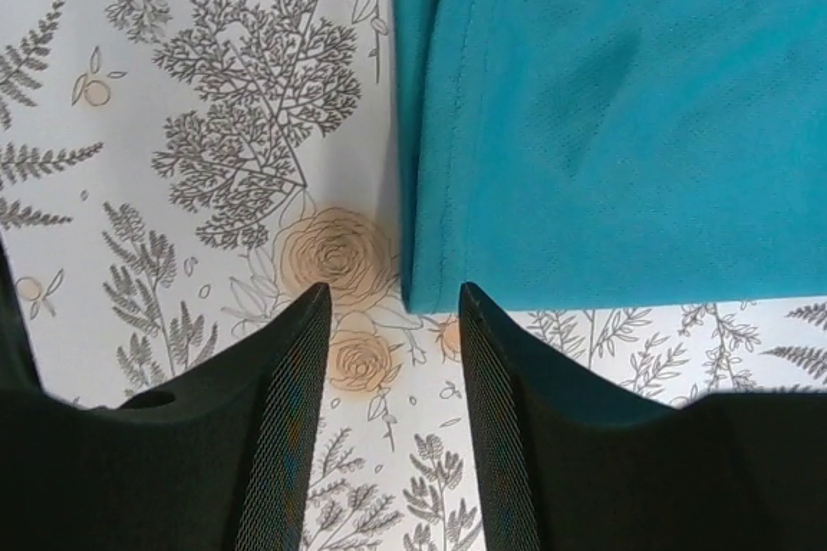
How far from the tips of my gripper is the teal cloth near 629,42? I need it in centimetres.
About 10.5 centimetres from the teal cloth near 629,42.

